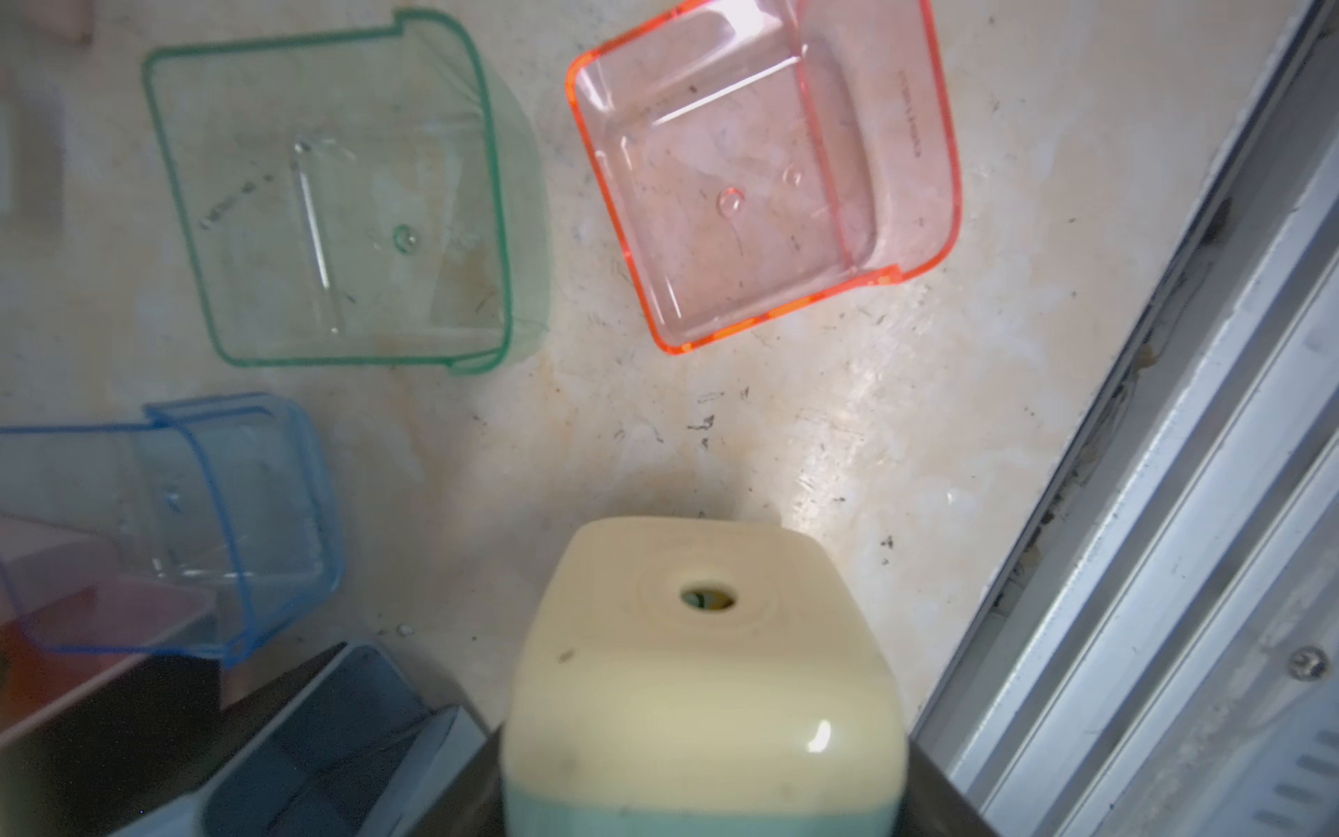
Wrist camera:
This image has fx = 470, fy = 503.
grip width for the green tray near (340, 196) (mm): 76
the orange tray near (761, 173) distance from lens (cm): 10.6
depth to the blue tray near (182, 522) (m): 0.122
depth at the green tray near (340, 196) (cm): 10.6
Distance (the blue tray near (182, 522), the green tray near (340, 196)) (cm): 9.0
